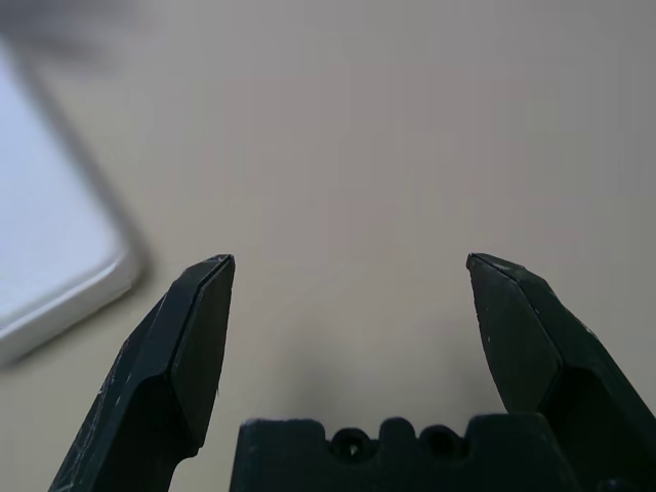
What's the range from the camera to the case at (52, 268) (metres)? 0.196
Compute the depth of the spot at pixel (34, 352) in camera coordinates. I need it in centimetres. 18.4
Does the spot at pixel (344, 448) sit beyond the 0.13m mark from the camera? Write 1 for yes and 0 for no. 0
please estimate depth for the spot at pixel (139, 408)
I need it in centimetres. 7.0
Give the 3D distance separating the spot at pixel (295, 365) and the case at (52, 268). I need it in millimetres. 128
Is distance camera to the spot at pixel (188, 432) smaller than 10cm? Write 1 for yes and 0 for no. 1
